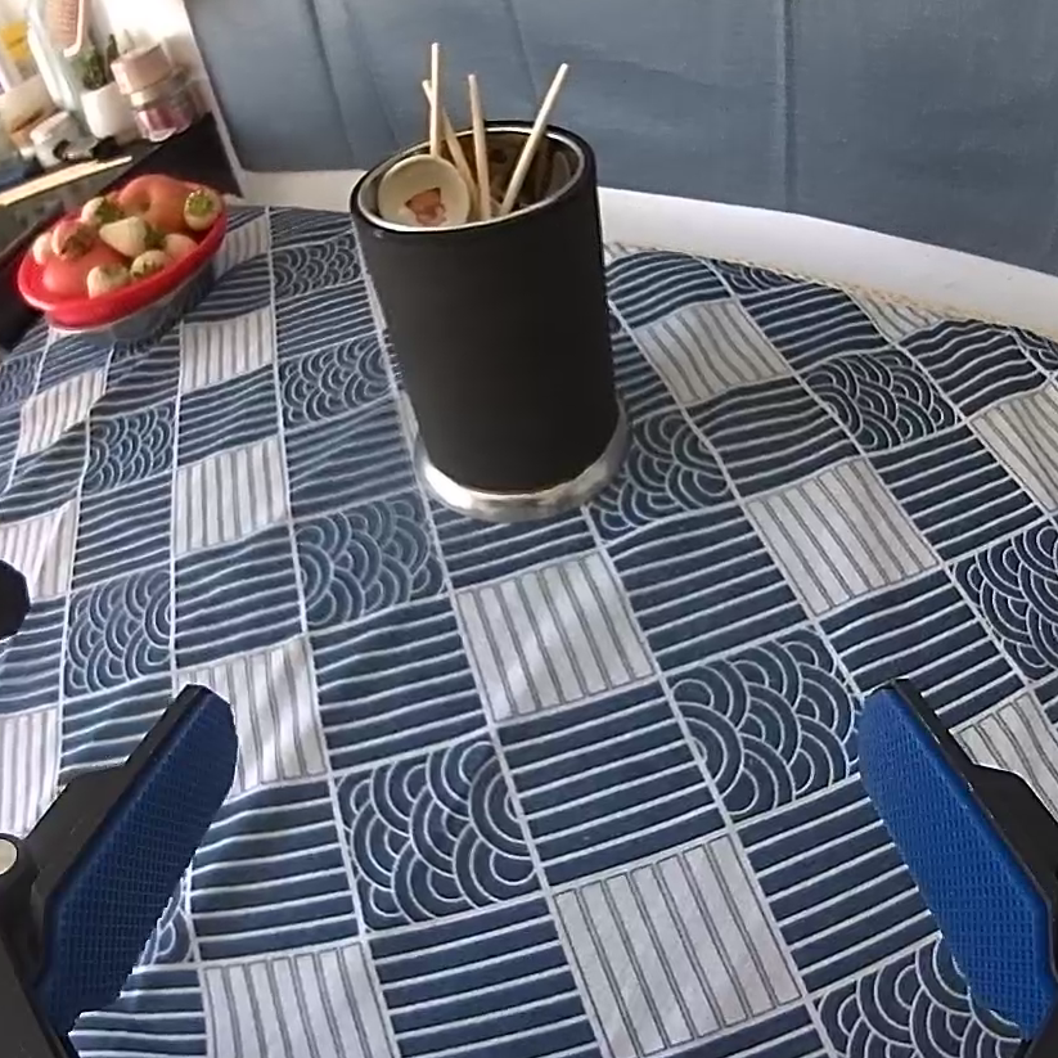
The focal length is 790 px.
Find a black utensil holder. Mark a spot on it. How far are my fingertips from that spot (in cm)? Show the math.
Where the fingertips would meet: pixel (542, 690), depth ≈ 12.9 cm
Black utensil holder: pixel (491, 310), depth ≈ 31.5 cm
Ahead = object depth - fingertip depth = 31.5 - 12.9 = 18.6 cm
Right of the fingertips ≈ -1.9 cm
Down from the fingertips ≈ -10.1 cm
Distance = √(ahead² + right² + down²) = √(18.6² + (-1.9)² + (-10.1)²) = 21.3 cm
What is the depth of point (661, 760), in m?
0.301
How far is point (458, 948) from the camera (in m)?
0.258
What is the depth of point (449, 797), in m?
0.301
